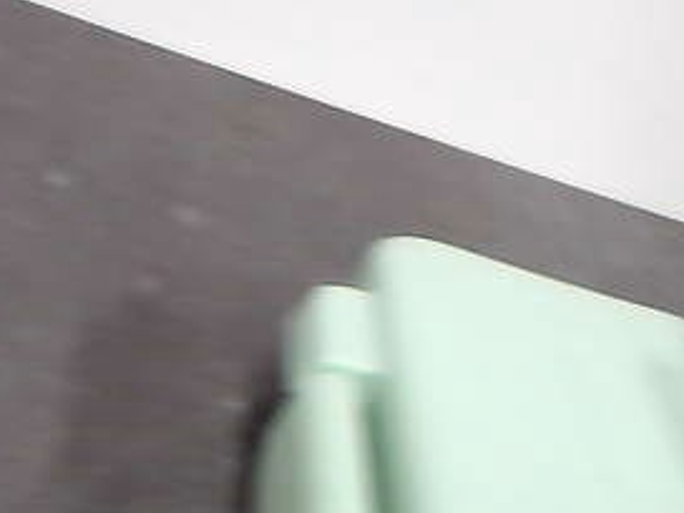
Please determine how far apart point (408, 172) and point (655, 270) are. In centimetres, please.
roughly 16.8 centimetres
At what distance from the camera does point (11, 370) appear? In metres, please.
roughly 0.418 metres
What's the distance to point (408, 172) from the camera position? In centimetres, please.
roughly 70.4 centimetres
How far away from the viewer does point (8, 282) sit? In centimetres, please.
roughly 46.1 centimetres
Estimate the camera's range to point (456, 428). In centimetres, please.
roughly 33.7 centimetres
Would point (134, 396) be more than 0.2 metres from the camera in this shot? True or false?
true
